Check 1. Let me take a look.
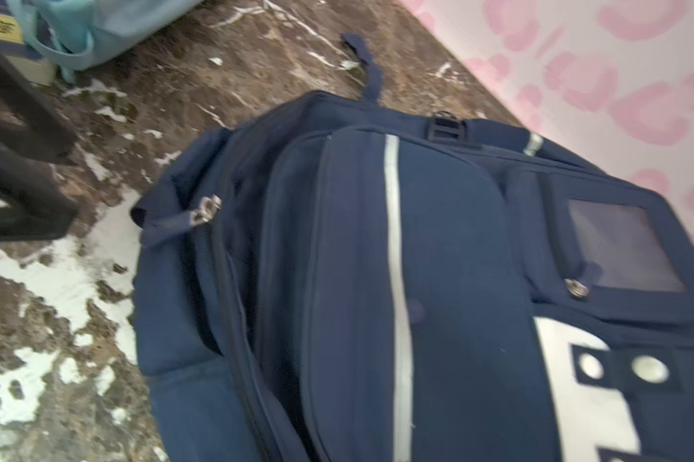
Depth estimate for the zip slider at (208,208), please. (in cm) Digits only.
15.6
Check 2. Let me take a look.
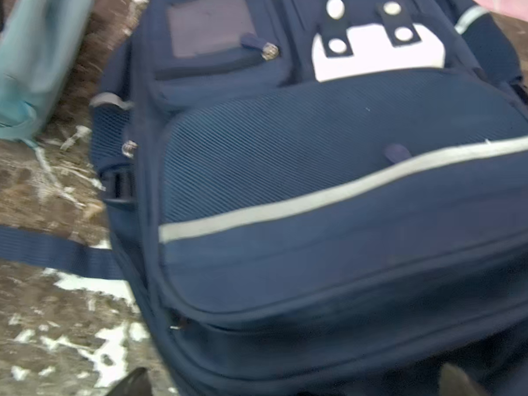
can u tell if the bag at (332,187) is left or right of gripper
right
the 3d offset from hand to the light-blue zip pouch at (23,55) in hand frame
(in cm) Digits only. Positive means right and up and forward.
-24.5, 7.4, 23.7
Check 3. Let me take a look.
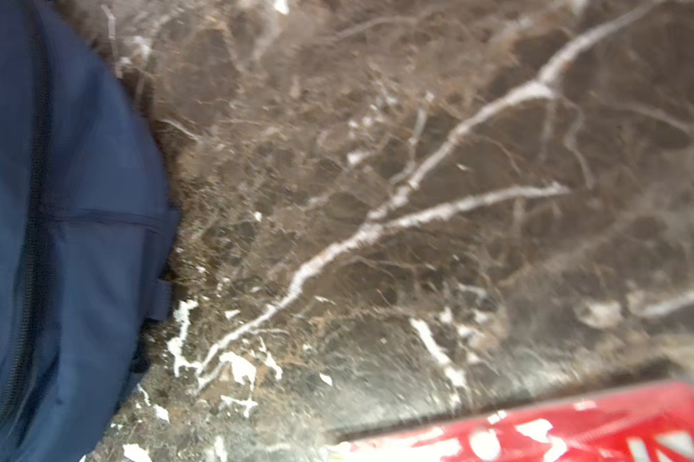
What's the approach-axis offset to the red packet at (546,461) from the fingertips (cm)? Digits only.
3.5
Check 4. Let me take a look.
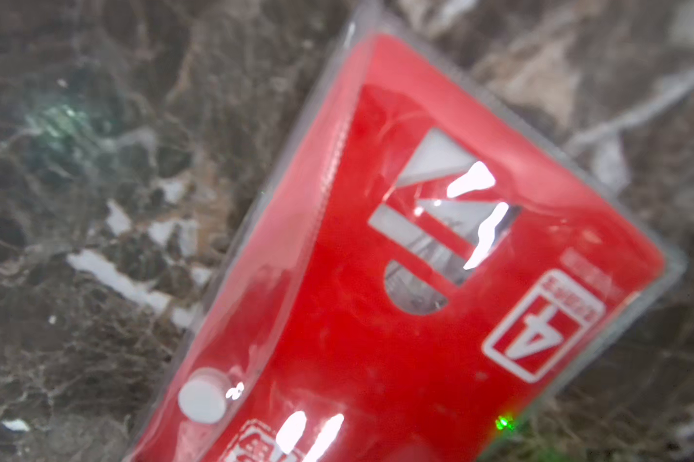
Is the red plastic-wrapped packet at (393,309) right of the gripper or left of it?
right
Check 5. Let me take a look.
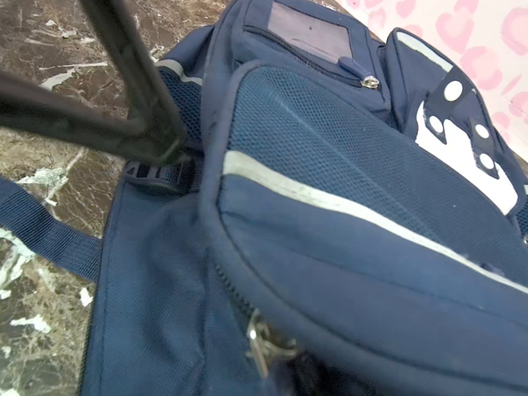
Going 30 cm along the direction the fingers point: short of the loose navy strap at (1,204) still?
No
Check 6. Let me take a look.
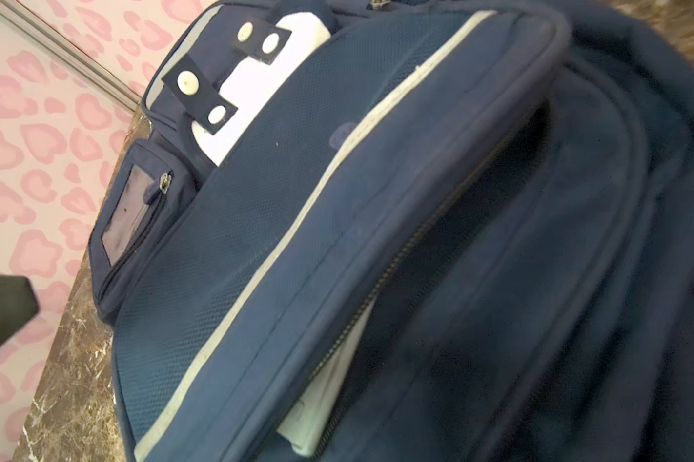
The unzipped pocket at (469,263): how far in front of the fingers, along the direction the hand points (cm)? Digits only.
5.5
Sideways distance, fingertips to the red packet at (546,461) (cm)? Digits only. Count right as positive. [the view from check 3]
11.5
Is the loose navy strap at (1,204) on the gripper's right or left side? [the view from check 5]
left
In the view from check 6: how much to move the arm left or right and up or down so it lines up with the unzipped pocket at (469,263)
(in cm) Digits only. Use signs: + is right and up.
6.8, 3.2
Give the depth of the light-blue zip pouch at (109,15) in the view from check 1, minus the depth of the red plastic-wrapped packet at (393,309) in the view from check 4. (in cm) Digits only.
15.0
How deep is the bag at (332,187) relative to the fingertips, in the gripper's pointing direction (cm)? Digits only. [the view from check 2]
9.7
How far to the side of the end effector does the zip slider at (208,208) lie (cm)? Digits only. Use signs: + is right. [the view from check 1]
-4.2
